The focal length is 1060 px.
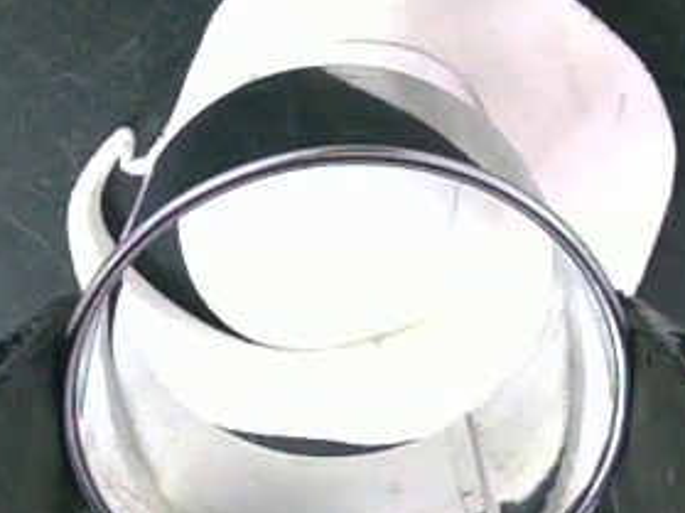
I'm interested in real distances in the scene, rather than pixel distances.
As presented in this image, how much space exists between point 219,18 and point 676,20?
0.080 meters

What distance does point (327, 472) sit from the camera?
0.157 metres

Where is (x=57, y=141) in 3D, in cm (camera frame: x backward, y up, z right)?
(-19.0, 2.1, -5.1)

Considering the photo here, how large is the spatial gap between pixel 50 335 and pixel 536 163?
95 millimetres

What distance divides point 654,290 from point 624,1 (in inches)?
2.36

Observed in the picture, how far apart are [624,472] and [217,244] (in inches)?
3.03

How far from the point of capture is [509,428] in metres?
0.151

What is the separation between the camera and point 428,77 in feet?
0.553

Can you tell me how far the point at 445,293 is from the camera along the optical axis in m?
0.175

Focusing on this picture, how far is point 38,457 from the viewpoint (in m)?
0.116

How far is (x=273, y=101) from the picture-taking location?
13.3cm

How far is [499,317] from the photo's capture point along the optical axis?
0.163 metres

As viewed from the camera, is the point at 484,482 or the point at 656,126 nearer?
the point at 484,482

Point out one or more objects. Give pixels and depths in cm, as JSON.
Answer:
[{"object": "flattened white dough", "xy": [546, 82], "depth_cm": 18.0}]

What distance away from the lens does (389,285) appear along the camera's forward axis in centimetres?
17.9

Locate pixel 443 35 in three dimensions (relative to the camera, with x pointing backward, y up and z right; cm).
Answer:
(-17.6, 3.7, 1.7)
